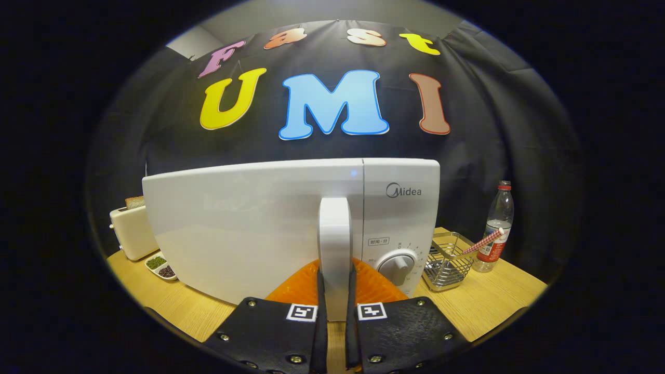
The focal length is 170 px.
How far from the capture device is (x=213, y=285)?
0.492 ft

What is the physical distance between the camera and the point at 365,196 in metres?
0.129

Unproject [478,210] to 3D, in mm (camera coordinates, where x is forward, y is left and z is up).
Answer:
(503, -563, -77)

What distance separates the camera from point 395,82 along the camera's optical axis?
1.481ft

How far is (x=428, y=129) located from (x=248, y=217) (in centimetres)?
58.8

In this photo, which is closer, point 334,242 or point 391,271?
point 334,242

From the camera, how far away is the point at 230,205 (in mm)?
130

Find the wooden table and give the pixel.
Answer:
(488,304)

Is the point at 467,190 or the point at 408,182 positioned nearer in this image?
the point at 408,182

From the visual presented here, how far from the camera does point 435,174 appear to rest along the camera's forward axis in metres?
0.129

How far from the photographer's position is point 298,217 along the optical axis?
13.3 cm

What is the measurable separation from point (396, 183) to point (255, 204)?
0.116 metres

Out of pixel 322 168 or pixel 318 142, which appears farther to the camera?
pixel 318 142

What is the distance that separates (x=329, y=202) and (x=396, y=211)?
0.054 meters

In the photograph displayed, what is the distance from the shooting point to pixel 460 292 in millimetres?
191

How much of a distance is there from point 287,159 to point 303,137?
8.9 cm

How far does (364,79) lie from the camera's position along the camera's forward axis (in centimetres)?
45.0

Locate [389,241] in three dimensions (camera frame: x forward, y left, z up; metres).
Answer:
(0.135, -0.044, -0.046)
